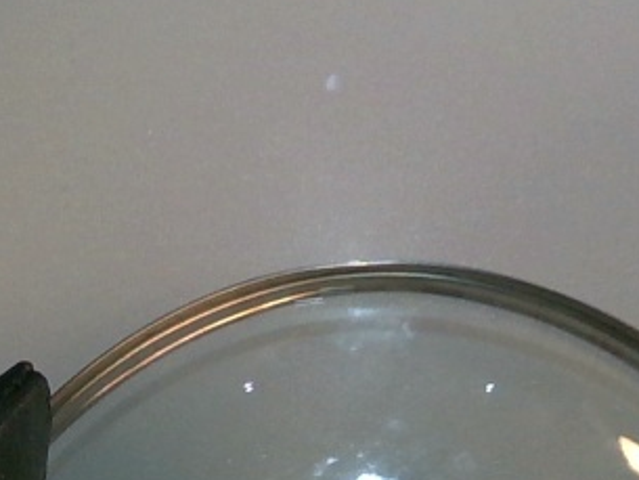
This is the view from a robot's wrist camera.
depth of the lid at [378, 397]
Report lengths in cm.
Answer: Roughly 24.4 cm.
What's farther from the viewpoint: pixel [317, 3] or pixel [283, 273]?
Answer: The farther one is pixel [317, 3].
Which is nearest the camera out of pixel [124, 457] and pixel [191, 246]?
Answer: I'd say pixel [124, 457].
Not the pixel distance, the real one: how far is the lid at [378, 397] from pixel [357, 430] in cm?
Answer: The distance is about 1.2 cm.
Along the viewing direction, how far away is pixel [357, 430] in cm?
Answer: It's about 23.9 cm away.
